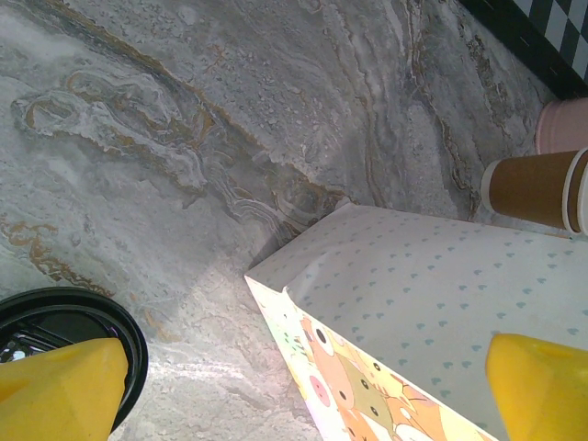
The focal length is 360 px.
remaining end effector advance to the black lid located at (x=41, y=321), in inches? Roughly 2.9 inches.
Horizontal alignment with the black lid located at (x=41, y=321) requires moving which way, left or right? Should be left.
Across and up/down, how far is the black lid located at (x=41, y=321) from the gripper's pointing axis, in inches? It's 5.3 inches to the left and 2.1 inches down in the gripper's frame.
